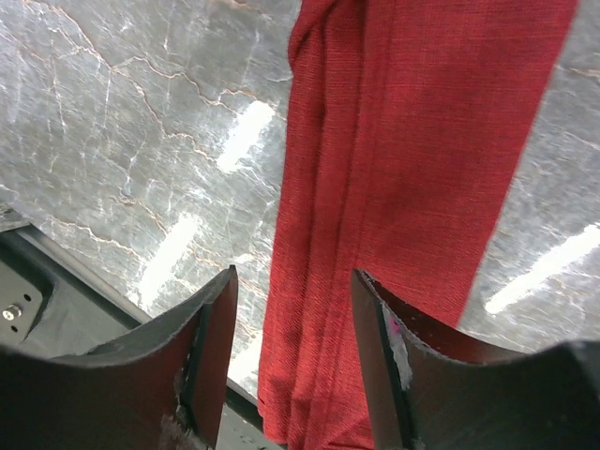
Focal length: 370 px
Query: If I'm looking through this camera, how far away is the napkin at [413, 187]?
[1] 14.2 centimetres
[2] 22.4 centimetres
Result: [1]
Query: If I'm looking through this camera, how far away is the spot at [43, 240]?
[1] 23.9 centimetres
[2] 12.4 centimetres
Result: [1]
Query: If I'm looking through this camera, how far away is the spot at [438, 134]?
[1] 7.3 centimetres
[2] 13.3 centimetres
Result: [2]
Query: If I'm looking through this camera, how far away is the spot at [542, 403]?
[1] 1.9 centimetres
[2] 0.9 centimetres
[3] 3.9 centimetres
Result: [3]
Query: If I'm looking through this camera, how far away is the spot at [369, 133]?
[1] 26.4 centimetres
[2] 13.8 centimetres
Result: [2]
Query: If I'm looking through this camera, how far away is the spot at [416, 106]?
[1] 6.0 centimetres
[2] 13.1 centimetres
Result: [2]
